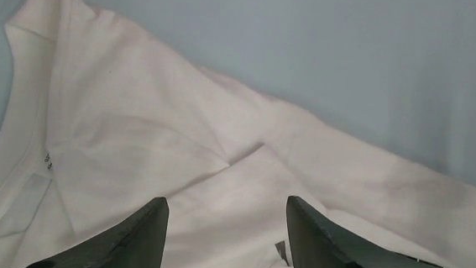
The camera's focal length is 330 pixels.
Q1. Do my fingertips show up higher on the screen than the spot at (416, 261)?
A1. yes

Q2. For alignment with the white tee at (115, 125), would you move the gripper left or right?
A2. left

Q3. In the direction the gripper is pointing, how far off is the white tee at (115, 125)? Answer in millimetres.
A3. 91

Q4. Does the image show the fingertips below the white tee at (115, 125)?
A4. yes

